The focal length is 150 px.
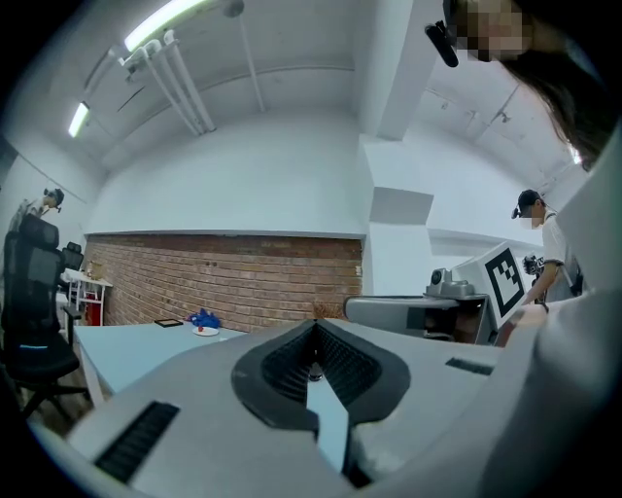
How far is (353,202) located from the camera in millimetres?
954

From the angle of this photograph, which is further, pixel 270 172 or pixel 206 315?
pixel 270 172

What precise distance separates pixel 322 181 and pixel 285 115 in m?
1.141

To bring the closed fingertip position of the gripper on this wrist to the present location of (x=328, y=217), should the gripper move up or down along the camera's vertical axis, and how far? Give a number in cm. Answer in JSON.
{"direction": "up", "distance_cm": 25.2}

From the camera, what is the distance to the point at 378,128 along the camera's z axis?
83.0 centimetres

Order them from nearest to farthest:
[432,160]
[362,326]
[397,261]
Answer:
[362,326], [397,261], [432,160]

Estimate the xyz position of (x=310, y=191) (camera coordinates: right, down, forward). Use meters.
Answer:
(-0.010, -0.400, 0.984)

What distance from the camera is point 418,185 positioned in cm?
73.9

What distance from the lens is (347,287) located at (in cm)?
92.6

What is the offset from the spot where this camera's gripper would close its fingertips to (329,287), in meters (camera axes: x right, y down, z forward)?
(0.108, 0.200, 0.818)

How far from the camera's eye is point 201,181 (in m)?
1.060

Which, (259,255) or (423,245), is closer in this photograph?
(423,245)

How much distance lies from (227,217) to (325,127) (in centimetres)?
124.7

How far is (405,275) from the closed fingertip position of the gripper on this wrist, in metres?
0.822

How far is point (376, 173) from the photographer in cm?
76.0

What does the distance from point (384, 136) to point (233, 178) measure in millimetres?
1217

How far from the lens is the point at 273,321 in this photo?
87.1 cm

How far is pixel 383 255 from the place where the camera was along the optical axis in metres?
0.779

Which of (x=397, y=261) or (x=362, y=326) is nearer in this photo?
(x=362, y=326)

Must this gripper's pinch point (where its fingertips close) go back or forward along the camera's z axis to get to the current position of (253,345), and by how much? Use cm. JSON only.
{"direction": "back", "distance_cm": 4.1}

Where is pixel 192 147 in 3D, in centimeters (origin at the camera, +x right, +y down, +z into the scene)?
(-140.2, -119.2, 124.0)

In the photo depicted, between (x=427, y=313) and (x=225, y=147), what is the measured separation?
1.804 meters

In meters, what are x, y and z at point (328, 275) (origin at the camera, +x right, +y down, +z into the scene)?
(0.105, 0.180, 0.951)

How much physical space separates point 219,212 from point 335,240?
0.873m

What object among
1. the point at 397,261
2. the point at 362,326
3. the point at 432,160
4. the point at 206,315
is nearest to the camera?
the point at 362,326

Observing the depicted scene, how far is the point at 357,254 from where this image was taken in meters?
0.987

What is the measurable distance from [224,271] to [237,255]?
15.3cm
